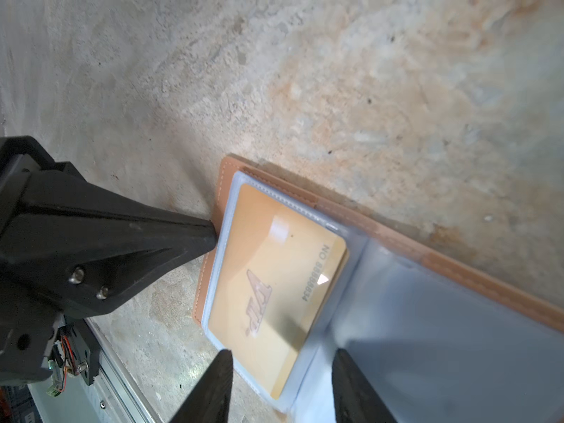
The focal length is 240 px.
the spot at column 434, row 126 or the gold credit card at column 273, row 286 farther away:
gold credit card at column 273, row 286
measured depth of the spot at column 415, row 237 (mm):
85
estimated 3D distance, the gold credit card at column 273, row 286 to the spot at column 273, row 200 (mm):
36
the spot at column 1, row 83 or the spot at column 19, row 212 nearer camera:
spot at column 19, row 212
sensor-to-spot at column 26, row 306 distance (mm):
95
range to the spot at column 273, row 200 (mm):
105
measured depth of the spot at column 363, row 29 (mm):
88
